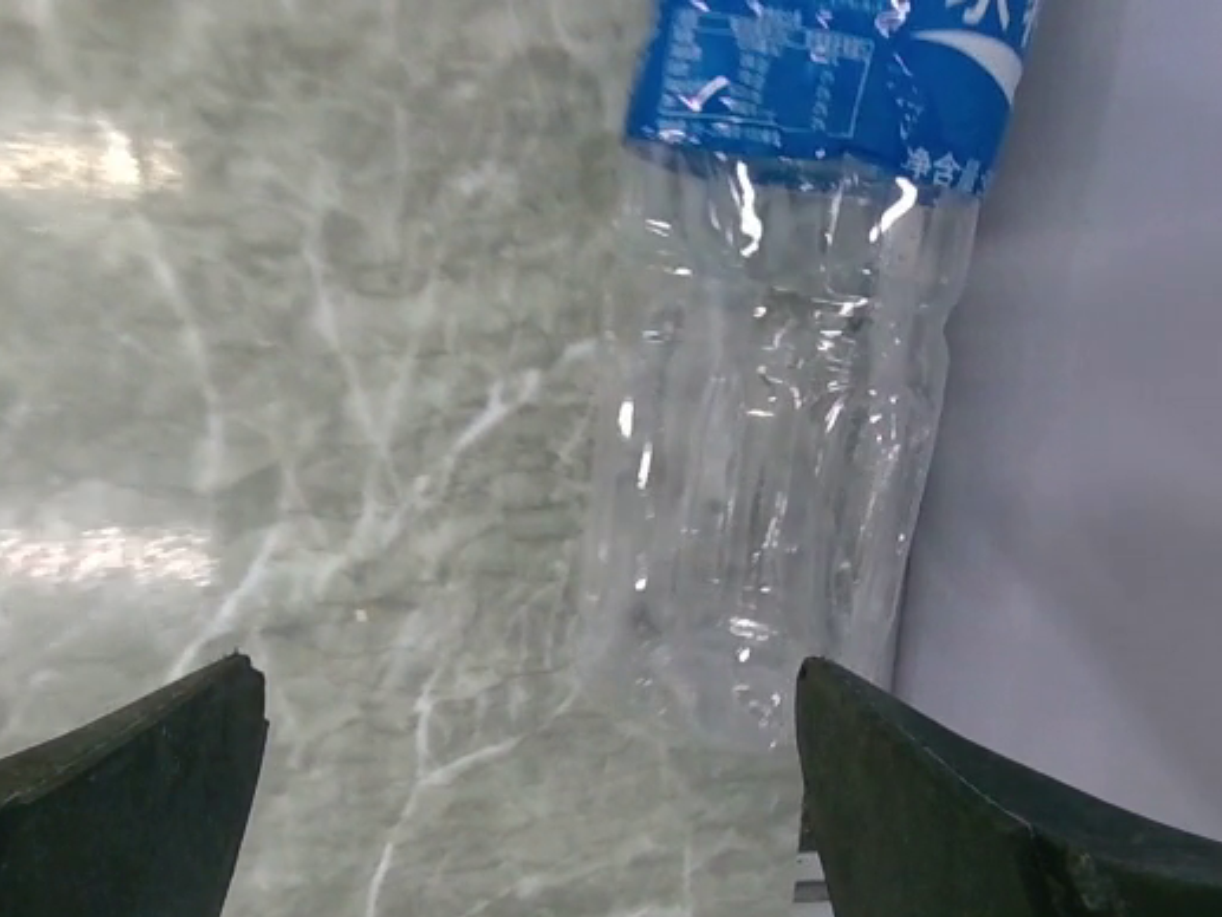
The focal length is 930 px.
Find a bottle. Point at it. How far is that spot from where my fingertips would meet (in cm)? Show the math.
Where the fingertips would meet: at (525, 677), depth ≈ 14.9 cm
Bottle: at (811, 140), depth ≈ 16.7 cm
Ahead = object depth - fingertip depth = 16.7 - 14.9 = 1.8 cm
Right of the fingertips ≈ 5.1 cm
Down from the fingertips ≈ -9.5 cm
Distance = √(ahead² + right² + down²) = √(1.8² + 5.1² + (-9.5)²) = 10.9 cm
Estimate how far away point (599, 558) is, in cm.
23.9
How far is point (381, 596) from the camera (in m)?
0.24
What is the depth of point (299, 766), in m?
0.25
